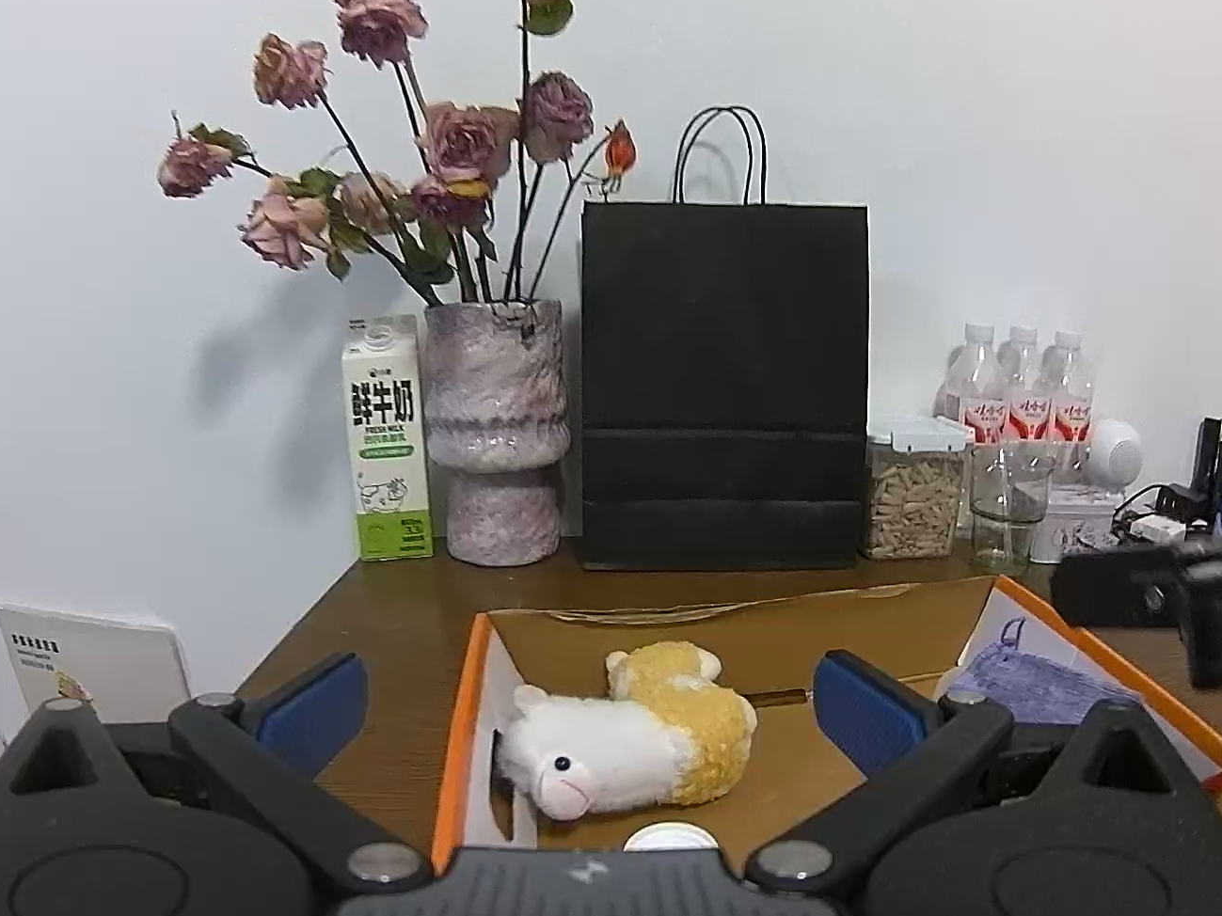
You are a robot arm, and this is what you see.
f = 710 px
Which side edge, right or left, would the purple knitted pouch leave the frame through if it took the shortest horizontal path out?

right

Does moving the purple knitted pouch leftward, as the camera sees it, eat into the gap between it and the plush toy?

yes

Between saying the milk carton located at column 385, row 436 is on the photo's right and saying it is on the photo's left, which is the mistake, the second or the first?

the first

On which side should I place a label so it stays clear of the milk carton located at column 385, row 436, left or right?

right

